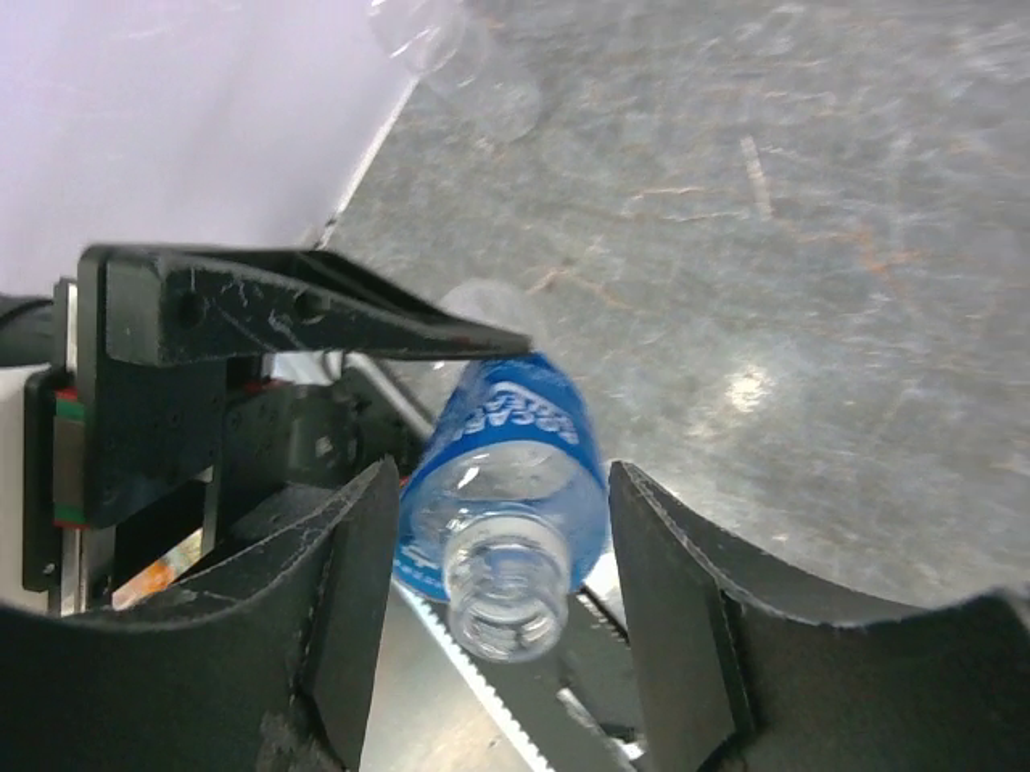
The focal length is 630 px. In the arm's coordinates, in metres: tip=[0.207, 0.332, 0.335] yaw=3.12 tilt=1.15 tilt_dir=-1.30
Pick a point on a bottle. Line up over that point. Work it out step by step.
Bottle: pixel (506, 494)
Where the gripper would land: (543, 478)
Error right in the picture ≈ -0.008 m
Error up in the picture ≈ -0.004 m
Picture right, in the arm's axes = (cos(yaw), sin(yaw)) = (cos(3.12), sin(3.12)) = (-1.000, 0.022)
Picture up, in the arm's axes = (-sin(yaw), cos(yaw)) = (-0.022, -1.000)
Move = error right × picture right + error up × picture up = -0.008 × (-1.000, 0.022) + (-0.004) × (-0.022, -1.000) = (0.008, 0.004) m
Target = tip + move = (0.207, 0.332) + (0.008, 0.004) = (0.215, 0.336) m
Distance to move = √(0.008² + 0.004²) = 0.009 m
Already lined up (within 0.02 m)? 0.009 < 0.02, so yes
